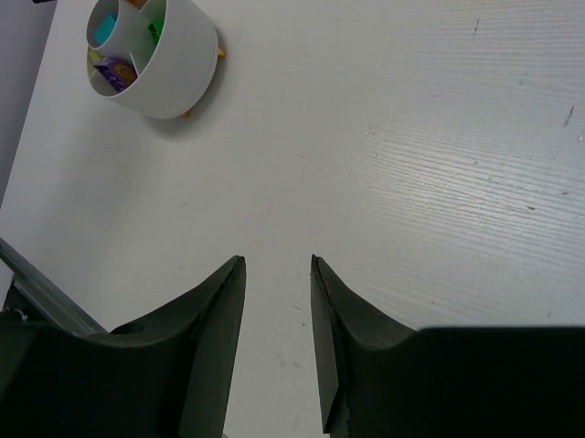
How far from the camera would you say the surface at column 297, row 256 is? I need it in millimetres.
352 mm

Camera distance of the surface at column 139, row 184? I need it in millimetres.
504 mm

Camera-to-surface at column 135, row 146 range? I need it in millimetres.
521 mm

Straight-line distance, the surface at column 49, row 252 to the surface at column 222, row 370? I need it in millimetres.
655 mm

